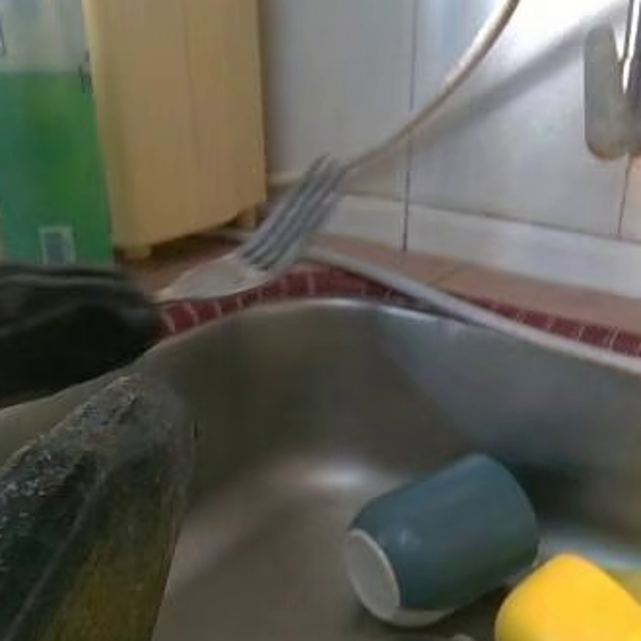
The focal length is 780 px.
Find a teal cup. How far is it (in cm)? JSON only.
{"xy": [451, 535], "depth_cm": 43.1}
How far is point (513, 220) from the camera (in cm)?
53.6
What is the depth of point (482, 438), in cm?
50.1
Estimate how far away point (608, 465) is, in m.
0.457
